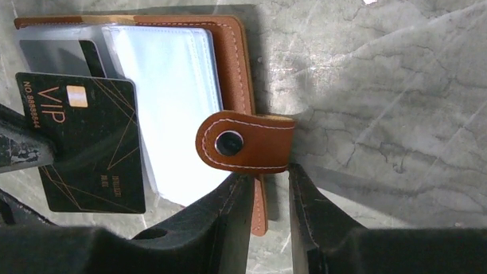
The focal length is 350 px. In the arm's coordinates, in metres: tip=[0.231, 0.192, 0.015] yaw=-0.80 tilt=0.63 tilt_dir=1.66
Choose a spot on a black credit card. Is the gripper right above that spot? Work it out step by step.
Black credit card: pixel (79, 107)
Where the gripper would land: (279, 161)
Gap right in the picture: about -0.099 m
Gap up in the picture: about 0.015 m
Picture right, in the arm's axes = (cos(yaw), sin(yaw)) = (cos(-0.80), sin(-0.80)) = (0.697, -0.717)
Picture up, in the arm's axes = (-sin(yaw), cos(yaw)) = (0.717, 0.697)
Move = gap right * picture right + gap up * picture up = -0.099 * (0.697, -0.717) + 0.015 * (0.717, 0.697) = (-0.058, 0.081) m
Target = tip + move = (0.231, 0.192) + (-0.058, 0.081) = (0.173, 0.273) m
Length of the move = sqrt((-0.058)^2 + 0.081^2) = 0.100 m
Lined up (within 0.02 m)? 0.100 >= 0.02, so no
